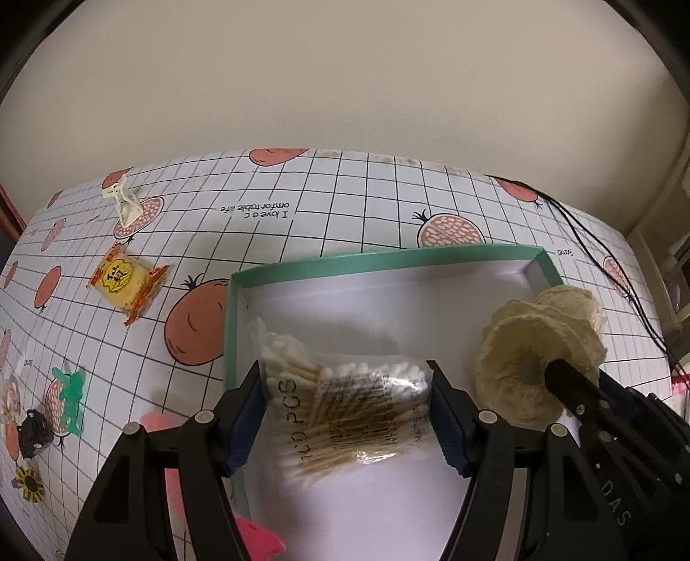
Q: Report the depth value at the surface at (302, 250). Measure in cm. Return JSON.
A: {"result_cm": 19.6}
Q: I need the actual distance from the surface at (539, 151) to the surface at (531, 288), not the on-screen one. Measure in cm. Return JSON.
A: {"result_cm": 24.3}
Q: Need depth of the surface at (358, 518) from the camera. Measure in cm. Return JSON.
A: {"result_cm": 10.5}
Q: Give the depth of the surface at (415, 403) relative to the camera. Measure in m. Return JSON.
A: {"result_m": 0.095}
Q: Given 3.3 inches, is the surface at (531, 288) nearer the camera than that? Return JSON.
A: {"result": false}
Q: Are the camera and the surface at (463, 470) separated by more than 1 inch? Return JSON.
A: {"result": true}
